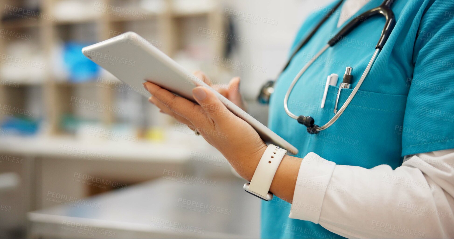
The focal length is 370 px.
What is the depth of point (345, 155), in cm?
44.1
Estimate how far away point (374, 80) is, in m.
0.42
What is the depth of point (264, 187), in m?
0.40
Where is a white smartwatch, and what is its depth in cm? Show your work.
Location: (265, 173)
Endpoints: (255, 196), (277, 146)
Size in the image = √((277 - 255)² + (196 - 146)²) = 55 px
Real size ≈ 5.9 cm
Distance from the camera = focal length · real size / size in the image = 370 · 5.9 / 55 = 39.7 cm
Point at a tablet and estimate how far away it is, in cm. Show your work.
Location: (162, 73)
Endpoints: (93, 44), (296, 149)
Size in the image = √((296 - 93)² + (149 - 44)²) = 229 px
Real size ≈ 24.8 cm
Distance from the camera = focal length · real size / size in the image = 370 · 24.8 / 229 = 40.1 cm
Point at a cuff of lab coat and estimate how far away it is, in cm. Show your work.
Location: (311, 187)
Endpoints: (303, 219), (319, 156)
Size in the image = √((319 - 303)² + (219 - 156)²) = 65 px
Real size ≈ 6.9 cm
Distance from the camera = focal length · real size / size in the image = 370 · 6.9 / 65 = 39.3 cm
